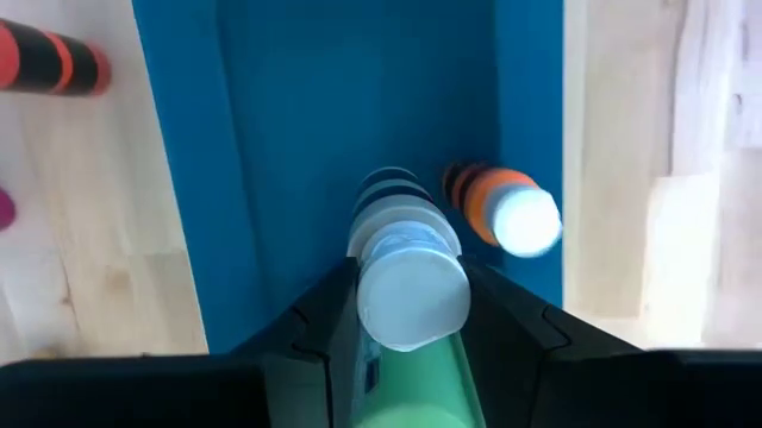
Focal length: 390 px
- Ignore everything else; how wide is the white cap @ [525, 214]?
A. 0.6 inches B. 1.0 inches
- B
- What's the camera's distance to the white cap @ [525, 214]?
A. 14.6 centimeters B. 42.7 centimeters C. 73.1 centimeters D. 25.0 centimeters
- A
